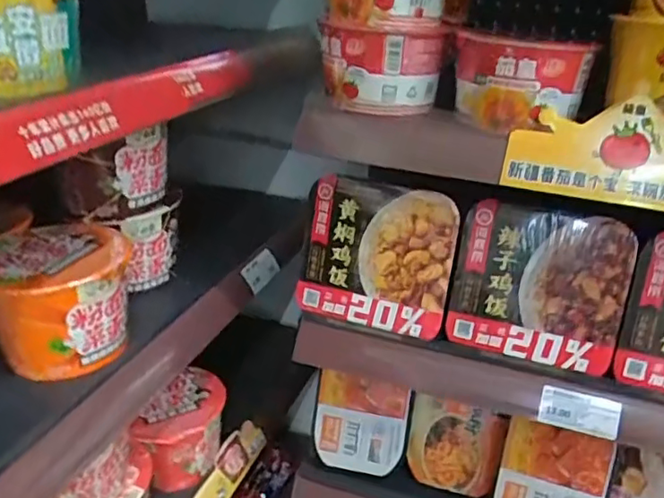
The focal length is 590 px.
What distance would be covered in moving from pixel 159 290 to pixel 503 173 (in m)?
0.490

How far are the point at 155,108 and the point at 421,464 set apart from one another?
566 millimetres

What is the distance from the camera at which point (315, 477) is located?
0.817 meters

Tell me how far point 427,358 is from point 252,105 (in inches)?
19.44

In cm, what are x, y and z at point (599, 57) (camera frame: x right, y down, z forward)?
(22.2, -15.9, 47.6)

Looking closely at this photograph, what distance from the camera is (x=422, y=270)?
0.641 meters

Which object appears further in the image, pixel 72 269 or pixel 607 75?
pixel 72 269

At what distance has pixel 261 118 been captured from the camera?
968mm

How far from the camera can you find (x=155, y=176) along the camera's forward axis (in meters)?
0.693

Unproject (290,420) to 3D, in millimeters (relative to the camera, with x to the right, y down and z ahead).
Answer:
(-89, 377, 1304)

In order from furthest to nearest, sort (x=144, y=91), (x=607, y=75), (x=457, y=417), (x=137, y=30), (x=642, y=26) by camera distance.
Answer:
1. (x=137, y=30)
2. (x=457, y=417)
3. (x=144, y=91)
4. (x=607, y=75)
5. (x=642, y=26)

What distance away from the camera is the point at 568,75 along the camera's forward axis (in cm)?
48.9

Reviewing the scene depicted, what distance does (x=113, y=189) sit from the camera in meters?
0.664

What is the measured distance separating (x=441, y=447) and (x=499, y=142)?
0.462m

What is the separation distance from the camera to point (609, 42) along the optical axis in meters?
0.461

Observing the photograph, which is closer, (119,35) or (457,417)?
(457,417)

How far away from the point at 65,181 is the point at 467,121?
425 mm

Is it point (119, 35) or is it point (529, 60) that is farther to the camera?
point (119, 35)

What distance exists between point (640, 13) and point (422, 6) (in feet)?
0.592

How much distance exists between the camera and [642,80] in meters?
0.453

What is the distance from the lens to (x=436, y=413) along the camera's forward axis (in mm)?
794

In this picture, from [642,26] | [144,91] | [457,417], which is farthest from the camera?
[457,417]

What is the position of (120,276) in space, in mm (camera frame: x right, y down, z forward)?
(-208, 27, 599)
